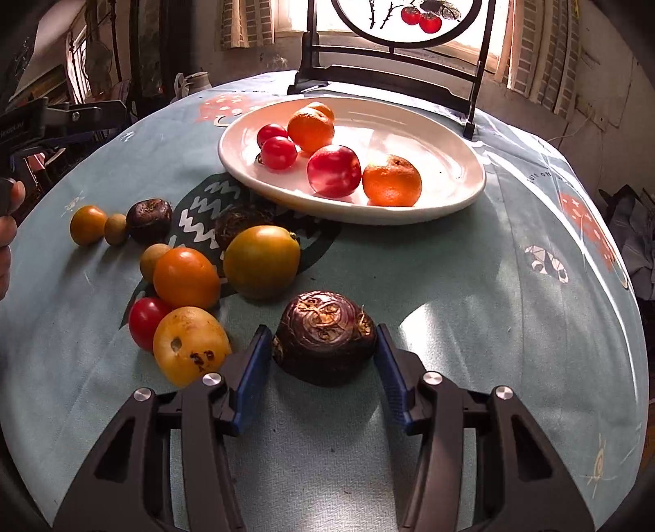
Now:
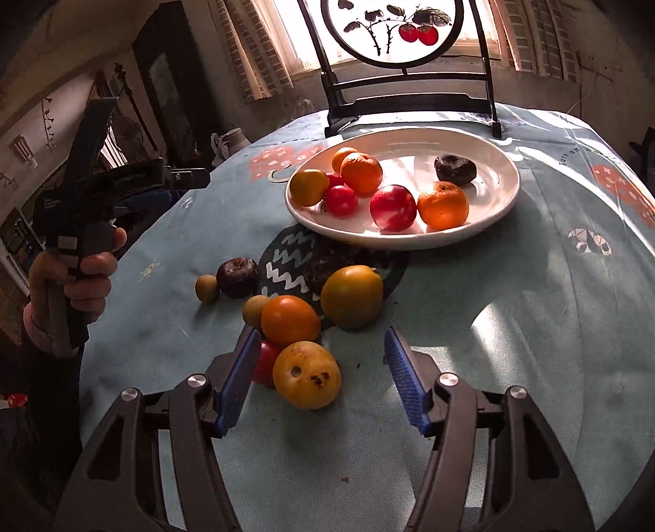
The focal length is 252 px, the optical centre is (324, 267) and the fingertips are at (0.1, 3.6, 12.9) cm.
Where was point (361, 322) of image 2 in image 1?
[265, 295]
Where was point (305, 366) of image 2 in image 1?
[187, 339]
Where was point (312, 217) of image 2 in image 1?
[242, 165]
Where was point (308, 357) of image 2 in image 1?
[191, 328]
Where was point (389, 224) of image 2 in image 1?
[325, 187]
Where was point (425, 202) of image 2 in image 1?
[373, 173]
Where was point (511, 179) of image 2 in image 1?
[475, 176]
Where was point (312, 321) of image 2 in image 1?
[209, 283]
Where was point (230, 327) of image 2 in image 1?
[128, 277]
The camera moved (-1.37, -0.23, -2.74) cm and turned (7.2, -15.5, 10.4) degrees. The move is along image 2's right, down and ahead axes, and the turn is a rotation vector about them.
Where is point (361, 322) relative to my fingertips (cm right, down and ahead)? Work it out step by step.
Same point in image 1: (265, 295)
Lens distortion: too large to triangulate
Estimated depth: about 15.6 cm
Right of the camera = (x - centre x) * depth / focal length = (361 - 324) * 15.6 / 252 = 2.3 cm
Down from the camera = (y - centre y) * depth / focal length = (322 - 267) * 15.6 / 252 = 3.4 cm
From the fingertips = (right, down, depth) - fingertips = (2.3, 3.4, 15.6) - (0.1, 3.6, 12.9) = (2.2, -0.2, 2.7) cm
Is that point where the fingertips would close? no
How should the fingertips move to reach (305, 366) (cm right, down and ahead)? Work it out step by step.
Same point in image 1: (187, 339)
Lens distortion: too large to triangulate
Estimated depth: about 12.2 cm
Right of the camera: about -1.0 cm
Down from the camera: about 5.1 cm
From the fingertips = (right, down, depth) - fingertips = (-1.0, 5.1, 12.2) - (0.1, 3.6, 12.9) = (-1.1, 1.5, -0.7) cm
Is that point where the fingertips would close? maybe
